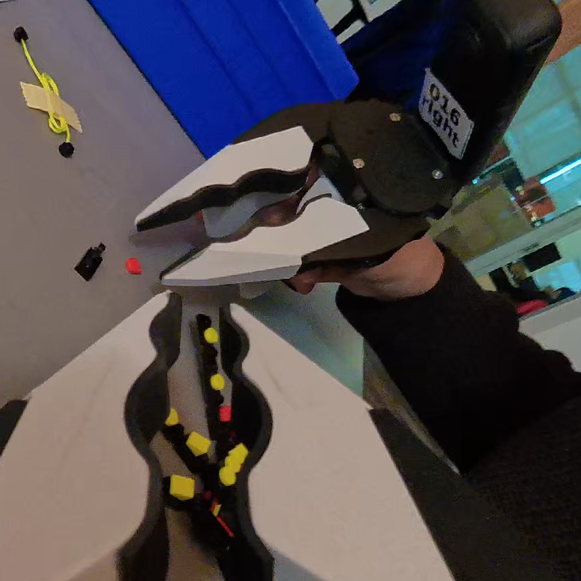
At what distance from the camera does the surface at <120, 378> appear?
Its depth is about 0.097 meters.
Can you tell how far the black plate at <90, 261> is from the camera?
The black plate at <90, 261> sits about 0.224 meters away.
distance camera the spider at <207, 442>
0.220 meters from the camera.
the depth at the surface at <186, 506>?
The camera is 0.201 meters from the surface at <186, 506>.
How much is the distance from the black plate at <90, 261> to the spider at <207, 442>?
Straight line: 0.094 meters.
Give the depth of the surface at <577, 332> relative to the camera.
About 3.015 meters.
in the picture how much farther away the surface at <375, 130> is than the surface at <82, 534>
I'd say 0.233 meters.
